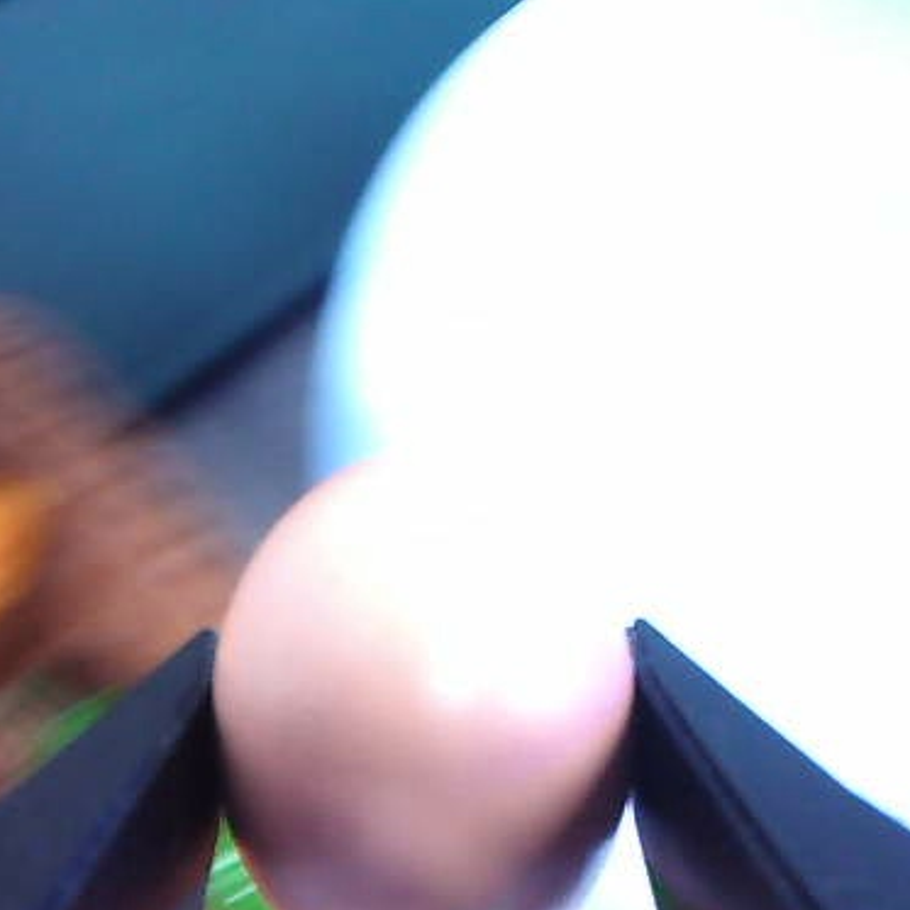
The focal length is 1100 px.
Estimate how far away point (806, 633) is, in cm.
22.0
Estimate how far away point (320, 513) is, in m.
0.100
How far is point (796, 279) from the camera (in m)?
0.224
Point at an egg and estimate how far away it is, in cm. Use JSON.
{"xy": [423, 698], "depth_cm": 8.7}
